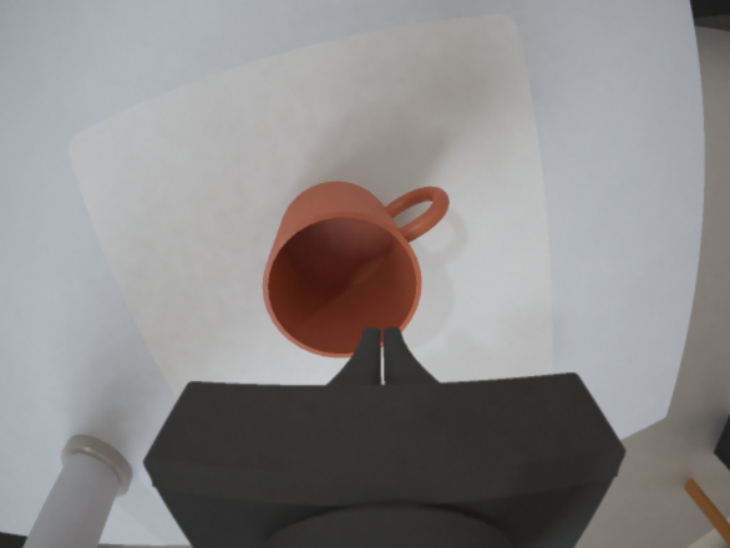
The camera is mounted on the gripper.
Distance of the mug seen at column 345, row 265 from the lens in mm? 310 mm
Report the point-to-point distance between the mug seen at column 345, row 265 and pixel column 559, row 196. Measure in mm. 187 mm
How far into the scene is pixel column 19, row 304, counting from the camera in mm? 294 mm
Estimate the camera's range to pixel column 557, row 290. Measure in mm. 345 mm
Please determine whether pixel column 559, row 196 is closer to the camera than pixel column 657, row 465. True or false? true
